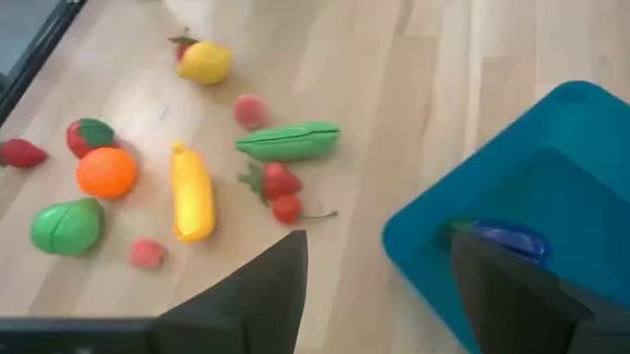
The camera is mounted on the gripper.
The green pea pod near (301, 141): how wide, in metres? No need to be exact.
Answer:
~0.03 metres
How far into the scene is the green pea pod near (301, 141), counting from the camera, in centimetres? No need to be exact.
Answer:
~32 centimetres
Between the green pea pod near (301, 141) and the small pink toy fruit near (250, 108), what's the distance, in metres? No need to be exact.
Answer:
~0.07 metres
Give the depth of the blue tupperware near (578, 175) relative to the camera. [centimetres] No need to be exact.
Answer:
~28 centimetres
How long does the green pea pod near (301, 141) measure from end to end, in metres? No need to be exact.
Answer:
~0.09 metres
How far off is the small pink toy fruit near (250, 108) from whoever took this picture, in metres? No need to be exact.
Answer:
~0.35 metres
